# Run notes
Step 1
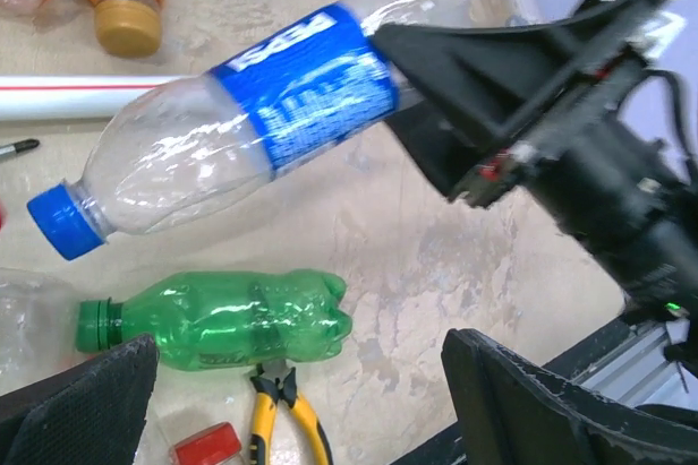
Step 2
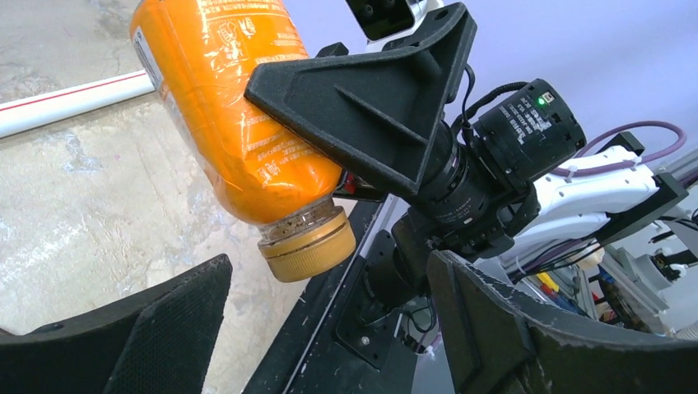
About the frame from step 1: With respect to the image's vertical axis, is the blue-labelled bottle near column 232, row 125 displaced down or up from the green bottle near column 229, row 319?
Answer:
up
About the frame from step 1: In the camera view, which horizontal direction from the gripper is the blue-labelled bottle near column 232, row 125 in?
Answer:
left
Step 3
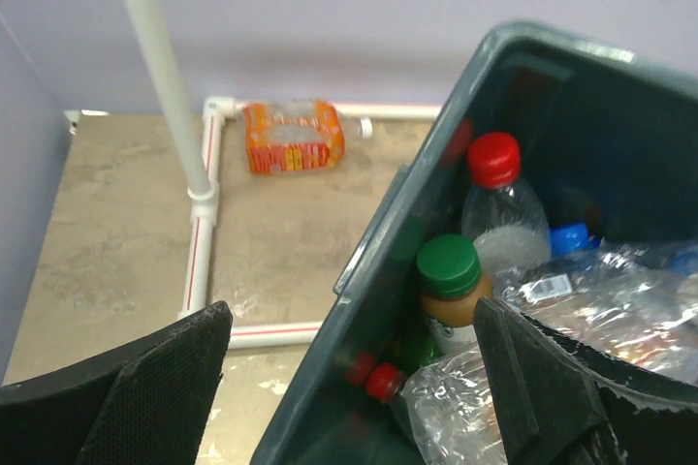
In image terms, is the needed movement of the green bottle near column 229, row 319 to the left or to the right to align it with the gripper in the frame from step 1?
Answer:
right
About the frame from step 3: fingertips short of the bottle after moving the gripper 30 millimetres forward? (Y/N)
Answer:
Y
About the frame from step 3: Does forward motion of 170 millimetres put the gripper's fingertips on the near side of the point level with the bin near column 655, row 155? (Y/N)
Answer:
N
